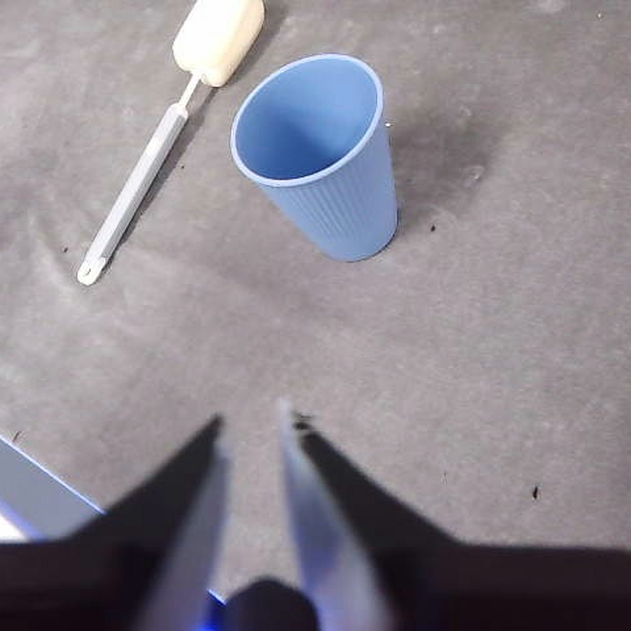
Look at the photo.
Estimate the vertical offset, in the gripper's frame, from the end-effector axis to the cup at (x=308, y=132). The up/down move of the end effector in its own frame that lines it up with the cup at (x=308, y=132) is 0.045 m up.
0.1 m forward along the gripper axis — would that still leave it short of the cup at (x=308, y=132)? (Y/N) Y.
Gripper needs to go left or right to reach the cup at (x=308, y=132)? Measured against the claw, the cup at (x=308, y=132) lies right.
